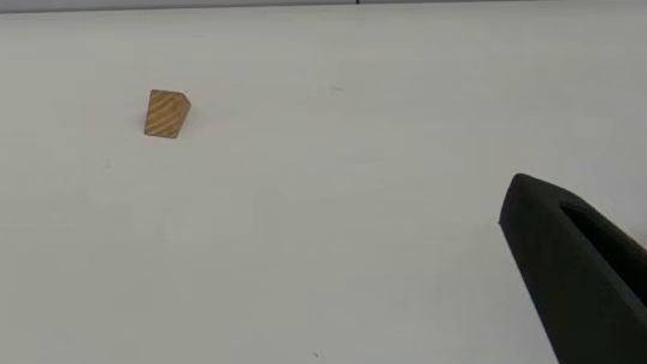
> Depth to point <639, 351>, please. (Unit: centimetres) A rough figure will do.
10cm
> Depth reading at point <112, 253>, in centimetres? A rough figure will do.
46cm
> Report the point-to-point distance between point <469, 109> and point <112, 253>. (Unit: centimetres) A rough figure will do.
30cm
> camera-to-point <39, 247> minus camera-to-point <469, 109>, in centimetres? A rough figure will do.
-17cm
